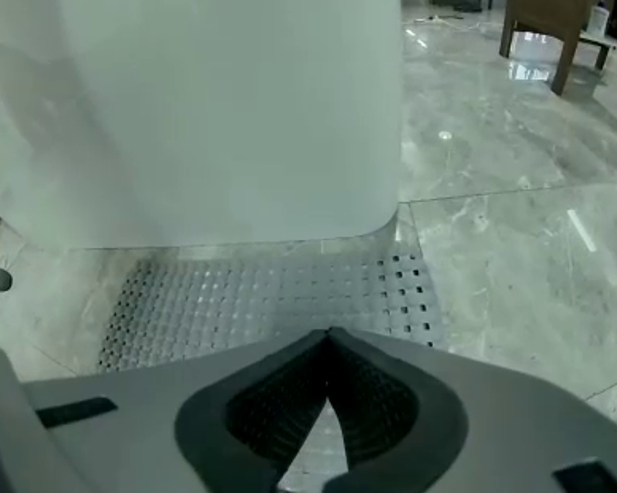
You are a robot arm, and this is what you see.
The mat at pixel (256, 293) from pixel (215, 148), distance, in mm? Reply in plain English.
Answer: Straight line: 252 millimeters.
Pixel (147, 72) from pixel (325, 43), distance, in mm? Reply in plain English.
Answer: Straight line: 203 millimeters.
Pixel (490, 32) from pixel (121, 129), distance, in mm? Reply in plain English.
Answer: Straight line: 2052 millimeters.
